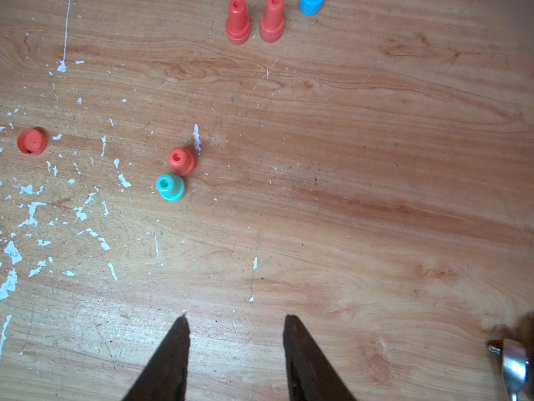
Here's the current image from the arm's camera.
If I flick the red stamp at x=181, y=162 sideways toward whichever left-or-right border of the image is farthest, does it go right or left? Answer: Right.
Drag the red stamp at x=181, y=162 horizontally toward the nearest side edge of the frame. Which of its sides is at the front, left or right? Answer: Left.
